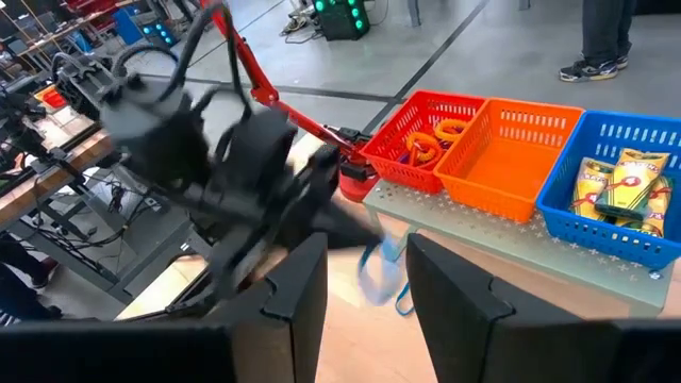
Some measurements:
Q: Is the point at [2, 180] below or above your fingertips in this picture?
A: Above.
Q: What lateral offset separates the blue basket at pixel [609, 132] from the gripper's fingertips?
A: 0.285 m to the right.
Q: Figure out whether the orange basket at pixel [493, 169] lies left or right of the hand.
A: Right.
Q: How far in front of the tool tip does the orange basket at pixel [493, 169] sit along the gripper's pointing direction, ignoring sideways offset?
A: Roughly 0.326 m.
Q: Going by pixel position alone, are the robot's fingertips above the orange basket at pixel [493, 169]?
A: No.
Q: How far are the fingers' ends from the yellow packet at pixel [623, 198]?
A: Roughly 0.326 m.
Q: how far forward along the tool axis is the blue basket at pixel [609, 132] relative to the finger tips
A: Roughly 0.278 m.
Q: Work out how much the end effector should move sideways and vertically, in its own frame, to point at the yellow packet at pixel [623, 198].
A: 0.251 m to the right / 0.063 m down.
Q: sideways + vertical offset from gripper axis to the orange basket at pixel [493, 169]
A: 0.185 m to the right / 0.075 m down.
